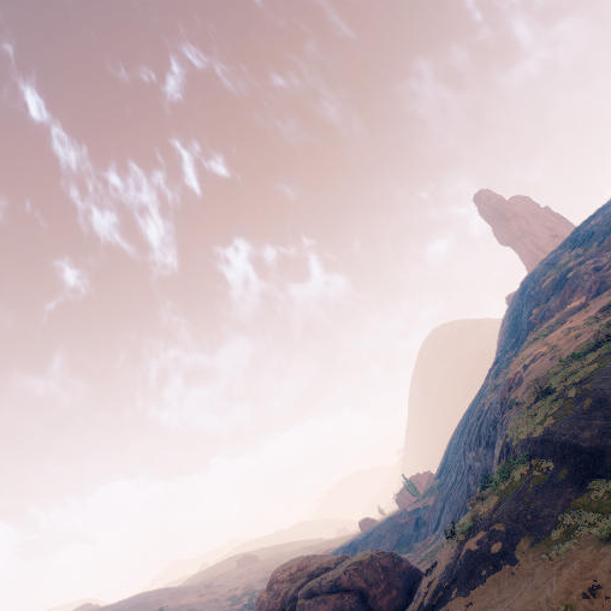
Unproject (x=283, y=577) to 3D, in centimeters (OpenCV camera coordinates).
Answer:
(-124, 1556, 2085)

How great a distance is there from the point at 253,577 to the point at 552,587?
78.7 m

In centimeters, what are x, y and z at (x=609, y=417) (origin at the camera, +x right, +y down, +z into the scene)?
(1162, 437, 1421)

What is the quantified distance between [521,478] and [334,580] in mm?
9936

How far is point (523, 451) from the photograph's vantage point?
1678 centimetres

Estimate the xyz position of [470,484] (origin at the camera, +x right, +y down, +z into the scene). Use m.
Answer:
(16.34, 17.79, 36.48)

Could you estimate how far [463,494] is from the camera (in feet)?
122

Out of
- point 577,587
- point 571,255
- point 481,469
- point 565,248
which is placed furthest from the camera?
point 565,248

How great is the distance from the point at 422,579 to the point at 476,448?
23.9 meters

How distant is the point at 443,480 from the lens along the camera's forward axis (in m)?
50.7

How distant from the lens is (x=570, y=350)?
971 inches

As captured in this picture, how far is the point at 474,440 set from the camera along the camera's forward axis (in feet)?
124

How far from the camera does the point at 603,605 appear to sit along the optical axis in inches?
308

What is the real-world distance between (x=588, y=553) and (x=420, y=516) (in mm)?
45829

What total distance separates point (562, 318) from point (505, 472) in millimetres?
26559

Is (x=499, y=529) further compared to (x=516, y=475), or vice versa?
(x=516, y=475)

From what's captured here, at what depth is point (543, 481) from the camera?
1423 centimetres

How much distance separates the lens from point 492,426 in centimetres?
3219

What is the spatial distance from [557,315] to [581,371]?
24806mm

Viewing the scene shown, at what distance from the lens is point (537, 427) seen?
55.2ft

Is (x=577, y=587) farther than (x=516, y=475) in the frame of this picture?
No

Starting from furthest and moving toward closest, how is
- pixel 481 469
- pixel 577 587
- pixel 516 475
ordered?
pixel 481 469 > pixel 516 475 > pixel 577 587
